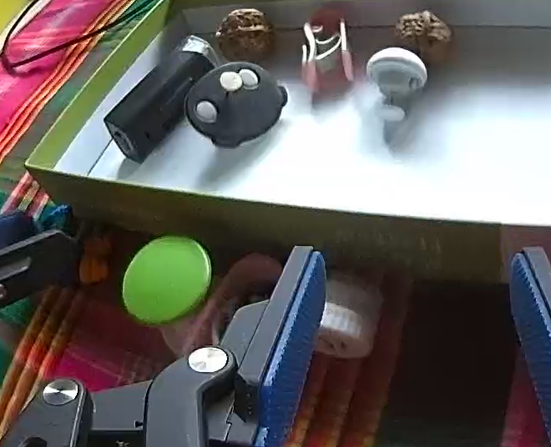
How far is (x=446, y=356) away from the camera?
0.148 meters

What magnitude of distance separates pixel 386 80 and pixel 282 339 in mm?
143

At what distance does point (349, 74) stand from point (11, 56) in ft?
1.101

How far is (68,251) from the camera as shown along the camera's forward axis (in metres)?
0.187

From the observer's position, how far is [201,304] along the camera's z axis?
0.157 meters

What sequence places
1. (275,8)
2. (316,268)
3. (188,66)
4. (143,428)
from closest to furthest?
(143,428) < (316,268) < (188,66) < (275,8)

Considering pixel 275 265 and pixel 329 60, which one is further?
pixel 329 60

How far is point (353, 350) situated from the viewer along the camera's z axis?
147 millimetres

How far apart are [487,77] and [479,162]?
0.051 metres

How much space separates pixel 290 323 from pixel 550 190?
0.389 feet

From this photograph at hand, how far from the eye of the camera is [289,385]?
9.2cm

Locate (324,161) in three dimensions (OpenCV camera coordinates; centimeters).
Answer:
(2.0, -2.5, 20.9)

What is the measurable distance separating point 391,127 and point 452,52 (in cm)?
5.4

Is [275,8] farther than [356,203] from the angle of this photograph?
Yes

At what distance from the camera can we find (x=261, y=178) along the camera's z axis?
0.215 metres

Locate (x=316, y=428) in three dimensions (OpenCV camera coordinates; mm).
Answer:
(9, 63, 149)

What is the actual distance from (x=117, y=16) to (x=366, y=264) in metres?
0.310

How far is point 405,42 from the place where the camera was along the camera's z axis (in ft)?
0.687

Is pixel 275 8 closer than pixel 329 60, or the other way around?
pixel 329 60

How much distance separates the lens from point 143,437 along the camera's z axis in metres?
0.079

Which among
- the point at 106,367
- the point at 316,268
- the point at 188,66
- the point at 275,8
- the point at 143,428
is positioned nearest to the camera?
the point at 143,428

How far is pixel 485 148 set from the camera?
0.185m

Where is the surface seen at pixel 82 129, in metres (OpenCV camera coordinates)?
(-0.099, -0.042, 0.245)
